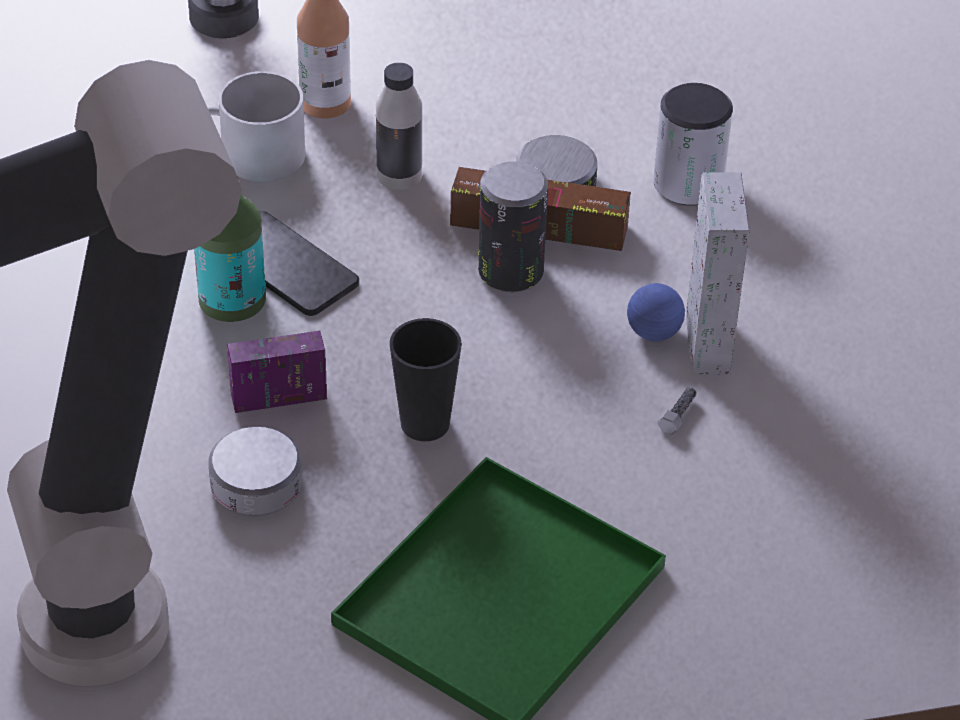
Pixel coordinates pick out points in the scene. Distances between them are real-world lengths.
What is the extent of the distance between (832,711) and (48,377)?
81.0 cm

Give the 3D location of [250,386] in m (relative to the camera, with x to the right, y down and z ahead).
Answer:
(-0.215, 0.025, 2.228)

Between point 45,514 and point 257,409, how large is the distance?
14.67 inches

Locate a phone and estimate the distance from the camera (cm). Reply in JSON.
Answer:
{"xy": [302, 269], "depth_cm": 237.9}

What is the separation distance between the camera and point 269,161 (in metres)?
2.47

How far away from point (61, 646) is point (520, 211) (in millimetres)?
620

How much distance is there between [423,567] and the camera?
2117 mm

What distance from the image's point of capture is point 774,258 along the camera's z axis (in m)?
2.42

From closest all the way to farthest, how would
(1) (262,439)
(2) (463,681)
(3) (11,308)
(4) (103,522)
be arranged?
(4) (103,522) → (2) (463,681) → (1) (262,439) → (3) (11,308)

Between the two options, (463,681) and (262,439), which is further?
(262,439)

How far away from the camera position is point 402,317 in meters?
2.35

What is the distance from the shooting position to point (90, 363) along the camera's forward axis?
1809 mm

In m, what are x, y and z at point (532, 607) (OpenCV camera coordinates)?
(0.046, 0.217, 2.087)

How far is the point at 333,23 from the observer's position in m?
2.48

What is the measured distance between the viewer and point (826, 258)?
2.42 m

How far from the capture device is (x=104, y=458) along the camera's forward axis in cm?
186.9

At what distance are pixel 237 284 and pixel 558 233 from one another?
0.34 meters

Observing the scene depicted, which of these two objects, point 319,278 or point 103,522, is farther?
point 319,278

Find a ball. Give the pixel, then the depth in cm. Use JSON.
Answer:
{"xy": [656, 312], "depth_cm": 228.8}
